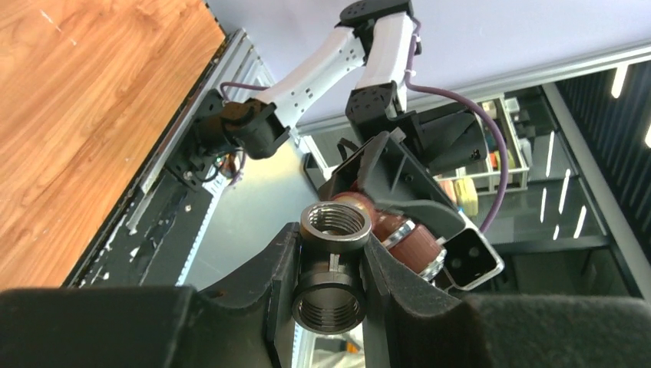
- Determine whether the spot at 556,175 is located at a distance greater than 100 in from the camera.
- Yes.
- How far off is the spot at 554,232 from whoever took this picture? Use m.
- 3.814 m.
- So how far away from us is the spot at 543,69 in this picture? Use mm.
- 708 mm.
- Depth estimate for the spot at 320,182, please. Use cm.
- 98.0 cm.
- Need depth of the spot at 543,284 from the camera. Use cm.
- 367.4 cm.
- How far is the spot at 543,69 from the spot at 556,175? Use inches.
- 163.0 in.
